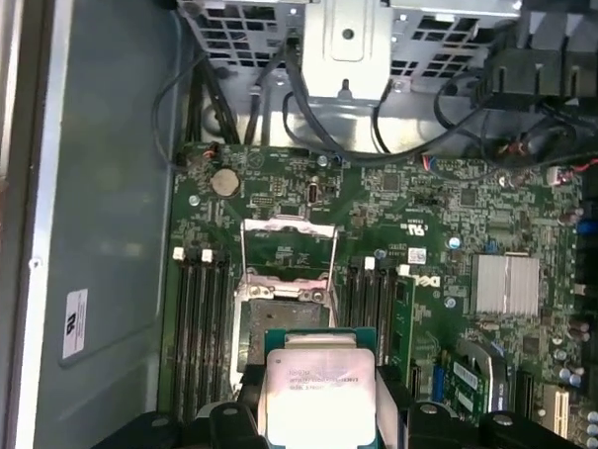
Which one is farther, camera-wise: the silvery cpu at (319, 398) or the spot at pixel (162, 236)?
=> The spot at pixel (162, 236)
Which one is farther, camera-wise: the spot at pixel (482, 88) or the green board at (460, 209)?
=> The green board at (460, 209)
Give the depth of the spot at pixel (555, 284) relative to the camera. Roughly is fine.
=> 29 cm
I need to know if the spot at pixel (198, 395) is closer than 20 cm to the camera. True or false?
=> False
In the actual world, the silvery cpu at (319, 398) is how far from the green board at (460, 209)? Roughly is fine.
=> 19 cm
